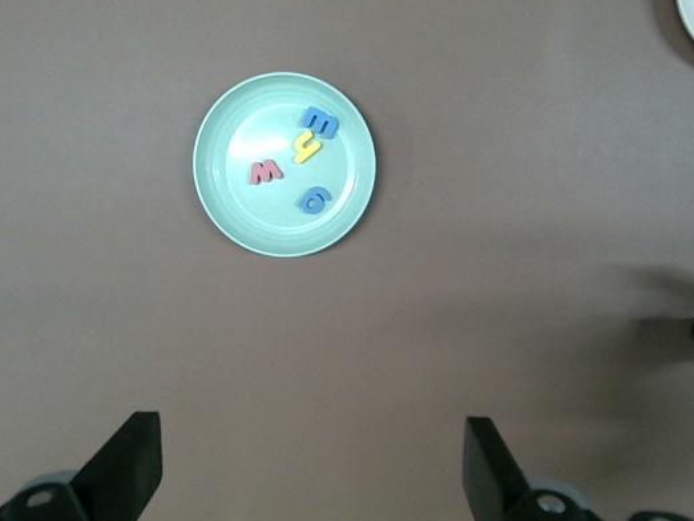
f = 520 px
line length the spot at (x=84, y=265) to the spot at (x=408, y=517) (cm): 50.5
depth to the spot at (x=408, y=517) (cm): 65.6
the spot at (x=335, y=17) distance from lens (cm): 55.7
depth to the spot at (x=605, y=222) (cm): 59.2
point-to-point distance the spot at (x=600, y=266)–the spot at (x=605, y=222) (cm): 5.2
the spot at (x=600, y=266) range from camera (cm): 60.1
sensor-to-spot at (x=404, y=91) distance (cm): 56.9
estimated depth of the spot at (x=84, y=265) (cm): 60.5
